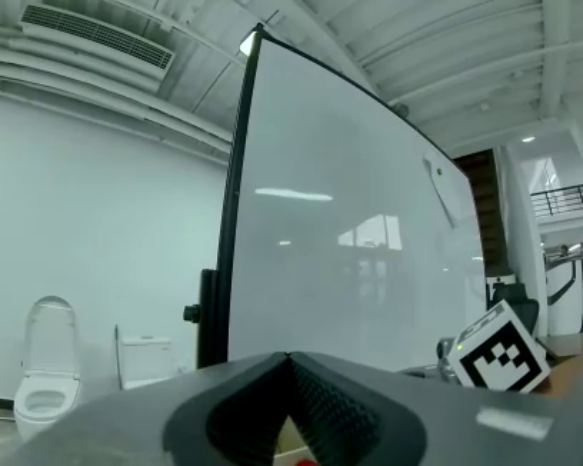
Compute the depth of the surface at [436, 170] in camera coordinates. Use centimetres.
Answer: The depth is 72 centimetres.
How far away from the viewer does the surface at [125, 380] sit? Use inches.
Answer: About 46 inches.
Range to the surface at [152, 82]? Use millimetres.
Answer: It's 1338 millimetres away.
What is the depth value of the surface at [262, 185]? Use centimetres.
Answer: The surface at [262, 185] sits about 34 centimetres away.
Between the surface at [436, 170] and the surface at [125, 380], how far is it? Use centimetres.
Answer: Looks like 230 centimetres.
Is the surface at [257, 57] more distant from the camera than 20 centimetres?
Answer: yes
